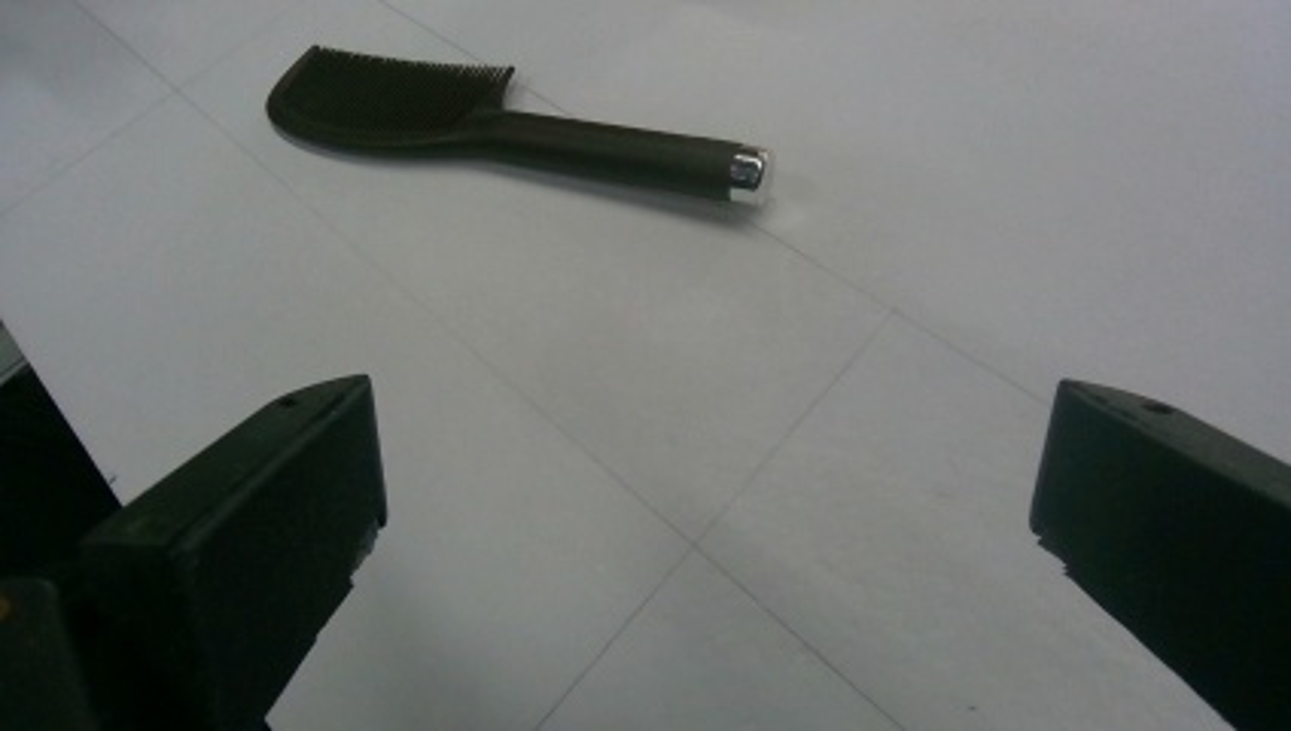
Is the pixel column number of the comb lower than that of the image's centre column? yes
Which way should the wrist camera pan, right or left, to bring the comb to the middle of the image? left
